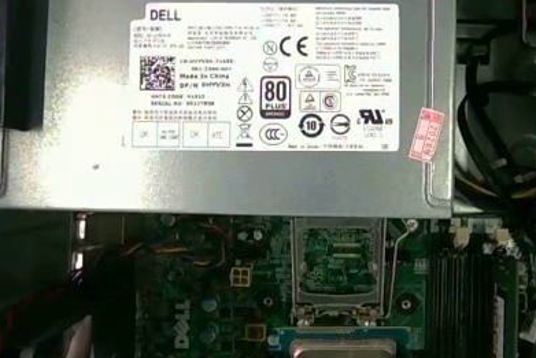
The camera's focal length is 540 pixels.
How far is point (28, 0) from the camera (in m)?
0.152
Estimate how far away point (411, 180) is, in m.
0.156
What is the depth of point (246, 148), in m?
0.156
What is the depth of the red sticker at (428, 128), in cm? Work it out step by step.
Actual size ≈ 1.5 cm
Edge pixels: (421, 159), (433, 110)
Size in the image = √((433 − 421)² + (159 − 110)²) = 50 px
Distance from the camera = focal length × actual size / size in the image = 540 × 1.5 / 50 = 16.2 cm
